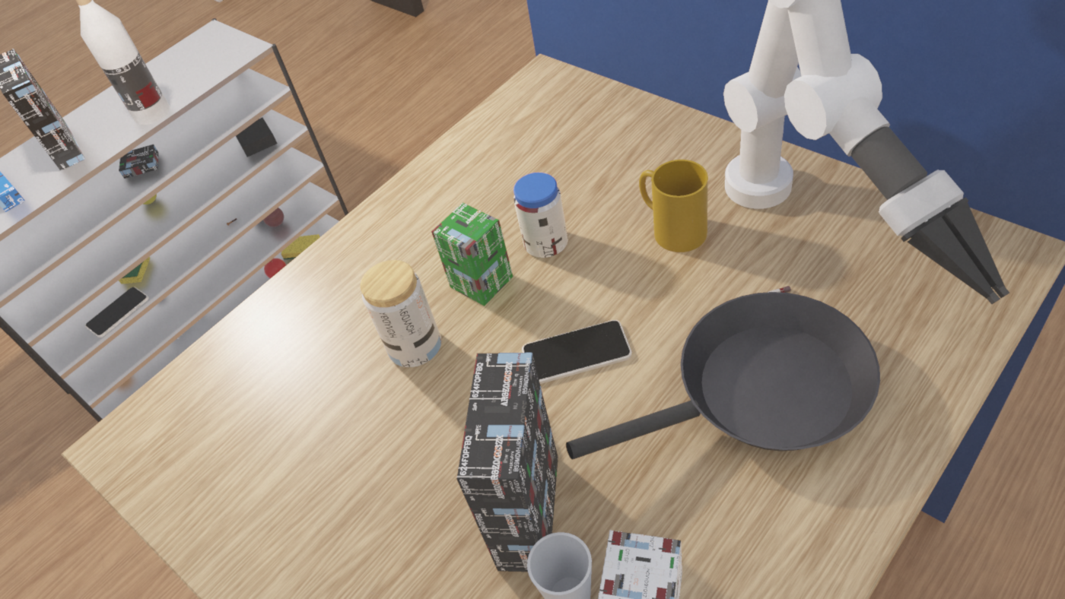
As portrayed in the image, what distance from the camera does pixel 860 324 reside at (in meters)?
1.14

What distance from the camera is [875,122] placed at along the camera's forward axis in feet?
3.27

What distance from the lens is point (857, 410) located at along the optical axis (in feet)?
3.39

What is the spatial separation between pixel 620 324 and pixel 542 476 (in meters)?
0.31

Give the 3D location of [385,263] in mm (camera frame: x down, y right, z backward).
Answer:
(-48, -196, -1136)

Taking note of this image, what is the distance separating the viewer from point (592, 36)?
59.93 inches

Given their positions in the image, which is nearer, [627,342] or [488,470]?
[488,470]

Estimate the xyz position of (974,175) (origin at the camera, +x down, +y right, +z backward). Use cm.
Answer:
(-17.4, 62.3, -120.4)

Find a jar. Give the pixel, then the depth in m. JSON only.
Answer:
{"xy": [401, 313], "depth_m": 1.112}

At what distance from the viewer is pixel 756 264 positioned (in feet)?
4.05

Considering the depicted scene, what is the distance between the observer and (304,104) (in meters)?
3.16

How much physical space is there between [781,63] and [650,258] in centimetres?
33.1

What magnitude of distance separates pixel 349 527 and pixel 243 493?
0.530ft

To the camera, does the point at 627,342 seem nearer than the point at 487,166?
Yes

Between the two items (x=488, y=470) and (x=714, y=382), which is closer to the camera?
(x=488, y=470)

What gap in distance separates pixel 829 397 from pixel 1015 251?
1.208 ft

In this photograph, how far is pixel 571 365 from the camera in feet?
3.80

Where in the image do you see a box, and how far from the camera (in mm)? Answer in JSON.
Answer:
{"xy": [473, 253], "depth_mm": 1180}

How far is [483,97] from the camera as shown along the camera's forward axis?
3026mm
